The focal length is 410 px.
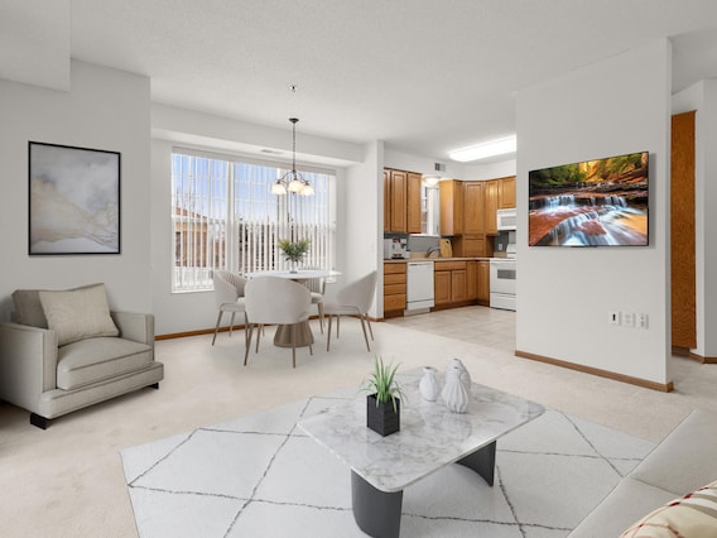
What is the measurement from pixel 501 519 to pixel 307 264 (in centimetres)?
509

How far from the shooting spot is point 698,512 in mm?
693

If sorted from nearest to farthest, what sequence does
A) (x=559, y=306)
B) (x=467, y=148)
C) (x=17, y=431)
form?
(x=17, y=431) < (x=559, y=306) < (x=467, y=148)

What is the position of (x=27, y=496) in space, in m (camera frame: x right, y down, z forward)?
(-1.52, 1.04, 1.89)

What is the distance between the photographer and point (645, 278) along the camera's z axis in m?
3.39

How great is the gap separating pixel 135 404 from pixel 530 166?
13.3 feet

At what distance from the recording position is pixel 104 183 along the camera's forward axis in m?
3.57

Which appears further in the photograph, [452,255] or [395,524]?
[452,255]

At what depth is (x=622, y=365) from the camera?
3.54 metres

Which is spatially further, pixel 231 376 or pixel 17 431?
pixel 231 376

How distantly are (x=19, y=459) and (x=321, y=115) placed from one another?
4280mm

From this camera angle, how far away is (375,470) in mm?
1437

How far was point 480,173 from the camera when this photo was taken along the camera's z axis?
8124mm

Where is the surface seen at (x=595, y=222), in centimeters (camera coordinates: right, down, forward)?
(208, -40, 365)

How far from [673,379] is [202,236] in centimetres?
528

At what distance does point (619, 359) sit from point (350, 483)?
2.77 metres

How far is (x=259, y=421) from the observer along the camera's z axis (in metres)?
2.72

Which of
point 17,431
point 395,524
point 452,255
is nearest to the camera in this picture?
point 395,524

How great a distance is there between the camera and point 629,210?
3434mm

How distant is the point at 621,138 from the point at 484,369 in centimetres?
232

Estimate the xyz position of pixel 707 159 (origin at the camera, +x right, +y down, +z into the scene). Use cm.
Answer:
(344, -108, 410)

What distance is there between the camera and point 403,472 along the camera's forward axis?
4.66 feet

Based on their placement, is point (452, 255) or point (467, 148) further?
point (452, 255)
